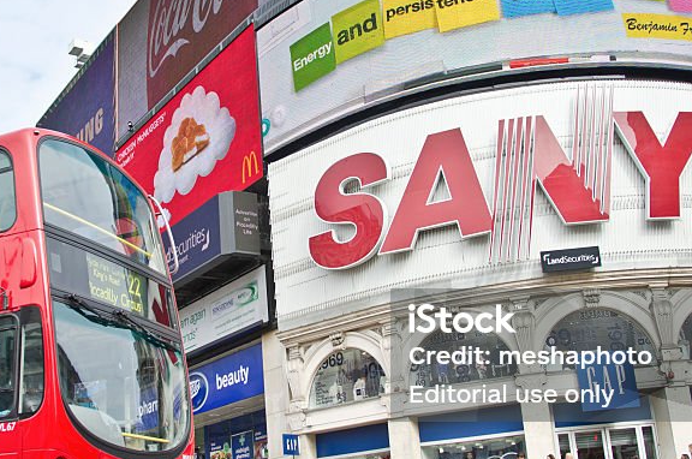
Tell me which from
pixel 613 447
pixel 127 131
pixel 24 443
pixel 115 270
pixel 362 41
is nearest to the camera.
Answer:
pixel 24 443

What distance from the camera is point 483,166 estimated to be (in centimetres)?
2452

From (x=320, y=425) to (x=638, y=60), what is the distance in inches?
555

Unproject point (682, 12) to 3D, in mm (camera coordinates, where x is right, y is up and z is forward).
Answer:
(10187, 6600, 27128)

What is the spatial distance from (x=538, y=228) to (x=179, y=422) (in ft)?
50.9

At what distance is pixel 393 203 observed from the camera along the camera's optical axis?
2523 cm

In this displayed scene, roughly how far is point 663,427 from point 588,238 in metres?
5.14

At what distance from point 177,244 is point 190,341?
153 inches

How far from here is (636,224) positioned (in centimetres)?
2393

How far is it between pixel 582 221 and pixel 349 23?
9.80 m

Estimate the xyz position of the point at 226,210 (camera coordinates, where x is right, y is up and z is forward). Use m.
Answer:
(-3.92, 0.61, 27.95)

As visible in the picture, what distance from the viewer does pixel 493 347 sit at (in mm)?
23541

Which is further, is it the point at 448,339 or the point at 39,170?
the point at 448,339

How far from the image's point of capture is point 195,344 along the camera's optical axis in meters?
31.5

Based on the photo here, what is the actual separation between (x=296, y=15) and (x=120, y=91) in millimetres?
13701

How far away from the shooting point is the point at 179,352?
35.1 ft

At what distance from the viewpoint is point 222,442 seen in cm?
3162

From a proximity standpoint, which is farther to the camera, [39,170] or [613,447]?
[613,447]

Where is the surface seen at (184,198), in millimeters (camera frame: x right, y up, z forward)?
(-6162, 1167, 32414)

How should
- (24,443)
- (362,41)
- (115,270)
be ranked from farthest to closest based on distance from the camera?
1. (362,41)
2. (115,270)
3. (24,443)

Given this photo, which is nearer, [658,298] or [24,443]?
[24,443]

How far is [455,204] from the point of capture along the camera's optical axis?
2425 centimetres

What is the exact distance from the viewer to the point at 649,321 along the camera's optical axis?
2325 cm
